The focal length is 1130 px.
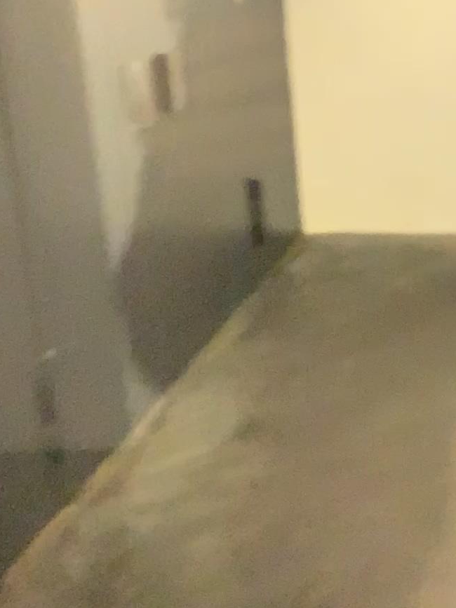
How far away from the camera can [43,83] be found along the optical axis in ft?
10.2

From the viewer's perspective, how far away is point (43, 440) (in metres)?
3.24

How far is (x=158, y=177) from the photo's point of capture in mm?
3903

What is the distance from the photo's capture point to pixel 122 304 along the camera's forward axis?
3605mm

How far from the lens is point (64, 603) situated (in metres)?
2.83

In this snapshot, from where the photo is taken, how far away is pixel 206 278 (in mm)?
4284

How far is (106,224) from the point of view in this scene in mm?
3462
